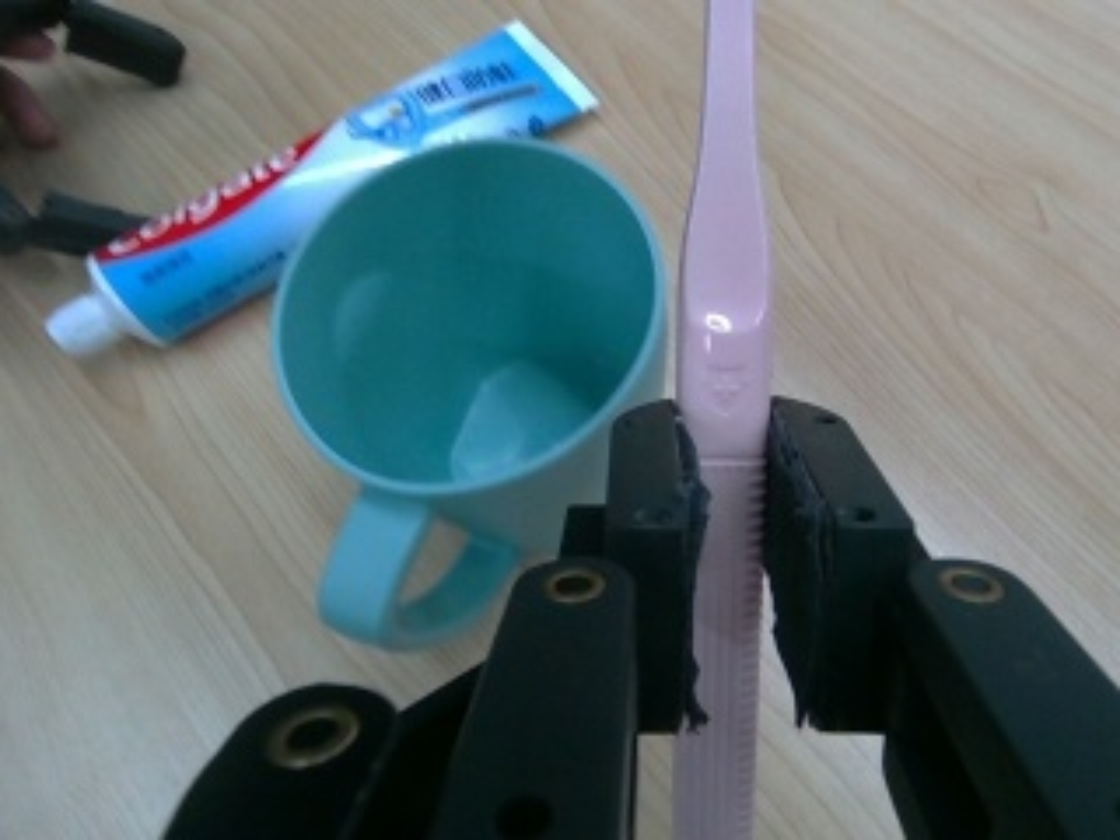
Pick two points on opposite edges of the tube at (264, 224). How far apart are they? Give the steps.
Actual size ≈ 20.9 cm
Edge pixels: (56, 339), (559, 63)
Size in the image = √((559 − 56)² + (339 − 63)²) = 574 px
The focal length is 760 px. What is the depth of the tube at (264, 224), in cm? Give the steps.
Distance from the camera = focal length × actual size ÷ size in the image = 760 × 20.9 ÷ 574 = 27.7 cm
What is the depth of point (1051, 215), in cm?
27.6
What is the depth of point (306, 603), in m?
0.24
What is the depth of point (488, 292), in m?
0.22
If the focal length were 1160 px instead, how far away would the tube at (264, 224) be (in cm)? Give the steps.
Distance from the camera = focal length × actual size ÷ size in the image = 1160 × 20.9 ÷ 574 = 42.2 cm
